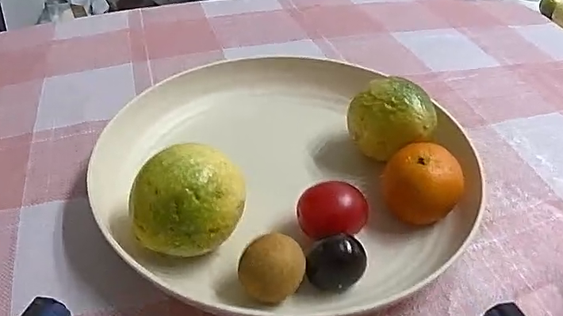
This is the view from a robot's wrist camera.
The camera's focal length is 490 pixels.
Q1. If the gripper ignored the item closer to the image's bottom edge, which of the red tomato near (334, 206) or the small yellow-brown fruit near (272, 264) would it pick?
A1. the red tomato

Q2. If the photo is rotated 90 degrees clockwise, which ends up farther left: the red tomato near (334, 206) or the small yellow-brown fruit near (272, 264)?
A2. the small yellow-brown fruit

